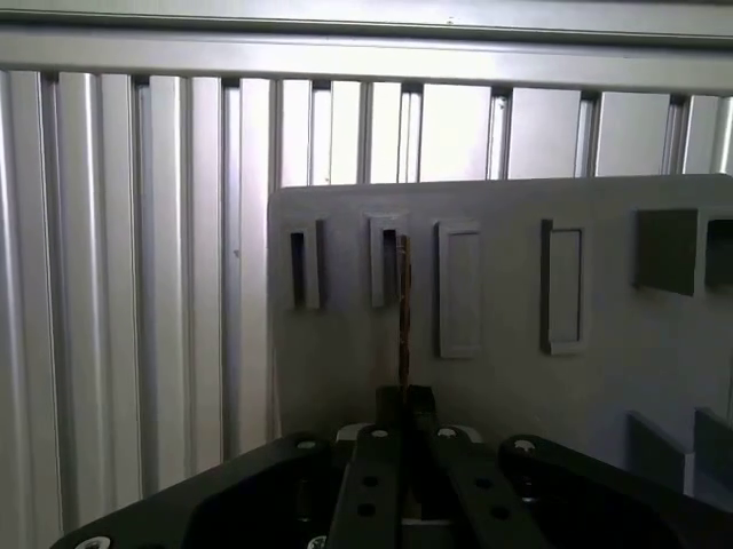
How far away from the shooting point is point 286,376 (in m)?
0.204

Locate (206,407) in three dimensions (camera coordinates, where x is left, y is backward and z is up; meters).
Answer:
(0.076, -0.214, -0.061)

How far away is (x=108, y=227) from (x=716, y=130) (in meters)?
0.275

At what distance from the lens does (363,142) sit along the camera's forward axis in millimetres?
199

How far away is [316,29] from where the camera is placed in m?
0.195

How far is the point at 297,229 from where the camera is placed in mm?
178

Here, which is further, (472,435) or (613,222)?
(613,222)

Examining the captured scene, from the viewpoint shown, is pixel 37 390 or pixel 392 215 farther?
pixel 37 390

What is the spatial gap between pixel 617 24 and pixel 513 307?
12.9cm

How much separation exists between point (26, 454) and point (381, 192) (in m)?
0.211

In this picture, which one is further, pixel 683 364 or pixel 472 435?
pixel 683 364

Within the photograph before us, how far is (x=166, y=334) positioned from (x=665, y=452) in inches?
8.70

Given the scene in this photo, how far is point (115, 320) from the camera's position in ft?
0.684

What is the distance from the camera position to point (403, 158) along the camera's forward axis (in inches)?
7.87

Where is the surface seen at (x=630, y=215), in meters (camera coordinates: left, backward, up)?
(-0.114, -0.194, 0.028)

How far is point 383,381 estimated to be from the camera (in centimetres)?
20.1

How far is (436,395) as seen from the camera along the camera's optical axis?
8.01 inches

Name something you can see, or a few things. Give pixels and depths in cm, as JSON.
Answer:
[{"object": "grey fixture plate", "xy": [504, 390], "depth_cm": 20.4}]
